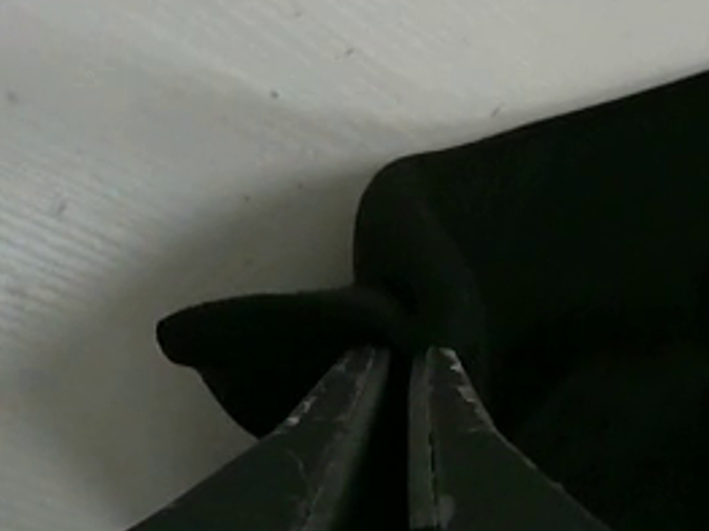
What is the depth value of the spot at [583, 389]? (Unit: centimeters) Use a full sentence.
The spot at [583, 389] sits 31.0 cm from the camera.
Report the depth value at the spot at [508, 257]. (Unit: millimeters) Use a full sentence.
The depth of the spot at [508, 257] is 306 mm.
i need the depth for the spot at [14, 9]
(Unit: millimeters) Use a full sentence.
The spot at [14, 9] appears at a camera distance of 234 mm.
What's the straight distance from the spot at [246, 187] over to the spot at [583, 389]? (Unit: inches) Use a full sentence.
A string stretched from the spot at [246, 187] to the spot at [583, 389] would measure 4.7 in.
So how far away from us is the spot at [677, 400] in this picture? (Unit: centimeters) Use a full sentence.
The spot at [677, 400] is at a depth of 33.1 cm.
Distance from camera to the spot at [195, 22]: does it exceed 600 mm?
nope
